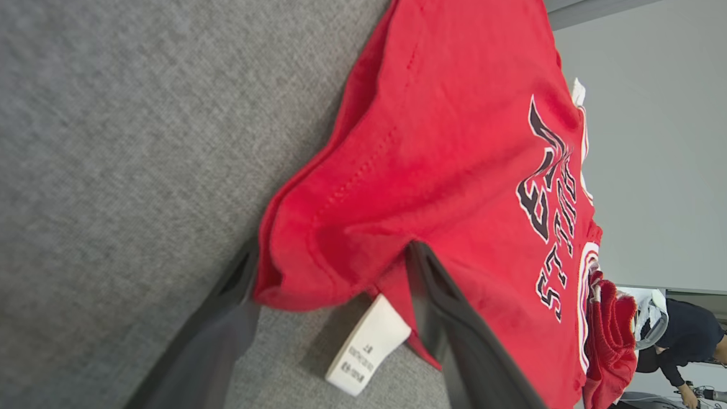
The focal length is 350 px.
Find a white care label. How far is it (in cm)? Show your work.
Position in the image: (368, 345)
Endpoints: (336, 387), (396, 311)
Apparent size = √((396 - 336)² + (387 - 311)²) = 97 px
True size ≈ 3.5 cm
Distance = focal length × true size / apparent size = 350 × 3.5 / 97 = 12.6 cm
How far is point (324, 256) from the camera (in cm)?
10.9
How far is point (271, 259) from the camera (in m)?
0.096
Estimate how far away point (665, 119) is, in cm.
65.5
